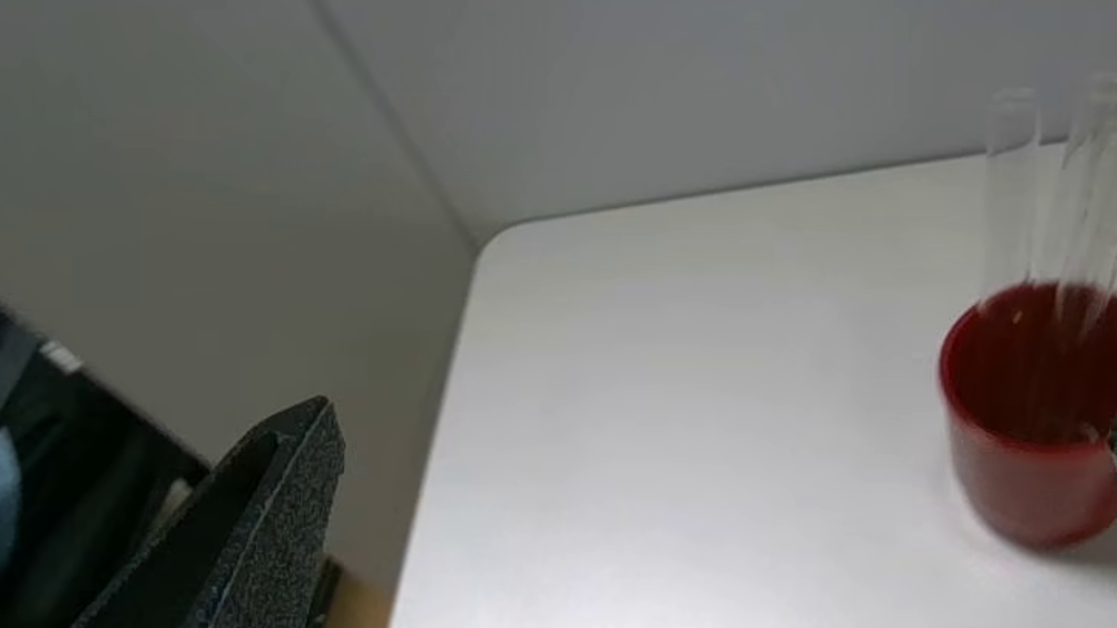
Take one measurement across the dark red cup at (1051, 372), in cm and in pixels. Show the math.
True span ~ 10.5 cm
Opposite edges: (993, 529), (1084, 286)
Span in the image = sqrt((1084 - 993)**2 + (529 - 286)**2) = 259 px
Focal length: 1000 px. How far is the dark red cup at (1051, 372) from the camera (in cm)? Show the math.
Depth = focal length * true span / span in the image = 1000 * 10.5 / 259 = 40.5 cm
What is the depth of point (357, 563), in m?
1.213
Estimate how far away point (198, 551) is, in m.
0.094
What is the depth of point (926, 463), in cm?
47.5
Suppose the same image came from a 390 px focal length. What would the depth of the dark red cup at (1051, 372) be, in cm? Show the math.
Depth = focal length * true span / span in the image = 390 * 10.5 / 259 = 15.8 cm
